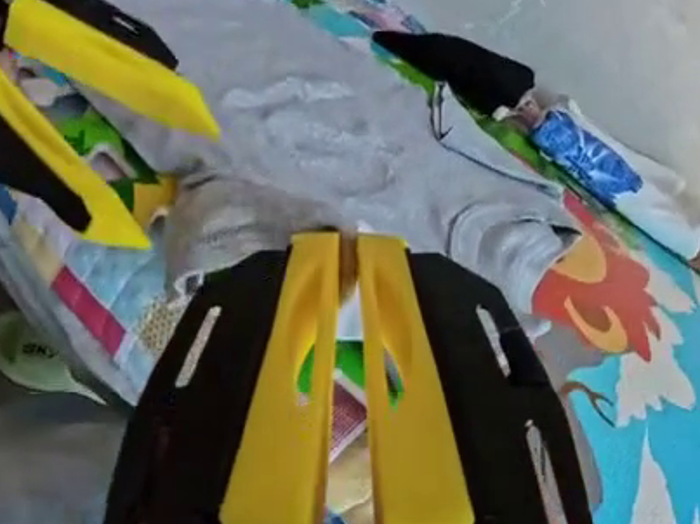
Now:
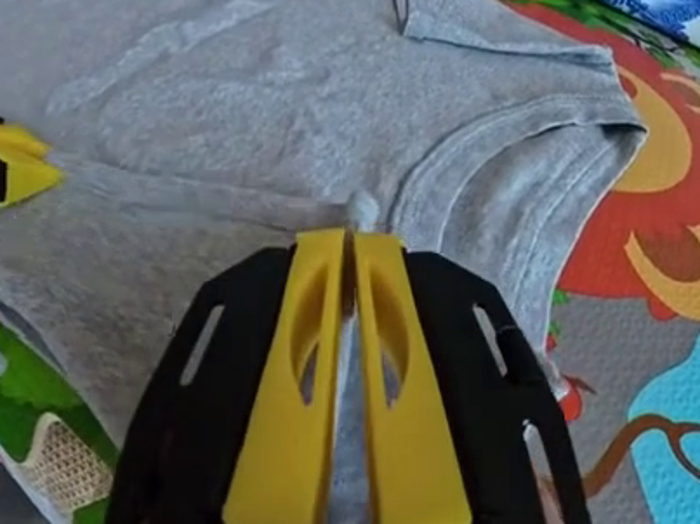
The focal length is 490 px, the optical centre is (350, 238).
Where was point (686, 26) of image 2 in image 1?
[617, 198]
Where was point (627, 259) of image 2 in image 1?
[565, 308]
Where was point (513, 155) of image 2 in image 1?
[507, 226]
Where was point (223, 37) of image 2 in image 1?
[329, 104]
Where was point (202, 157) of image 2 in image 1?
[332, 172]
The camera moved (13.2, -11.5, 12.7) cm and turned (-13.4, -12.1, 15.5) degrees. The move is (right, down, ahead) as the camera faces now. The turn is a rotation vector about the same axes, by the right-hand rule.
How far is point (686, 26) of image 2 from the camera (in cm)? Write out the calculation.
In image 1: (617, 198)
Lens distortion: too large to triangulate
Depth ~ 48.8 cm
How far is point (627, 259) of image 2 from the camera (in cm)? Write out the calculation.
In image 1: (565, 308)
Lens distortion: too large to triangulate
Depth ~ 26.5 cm
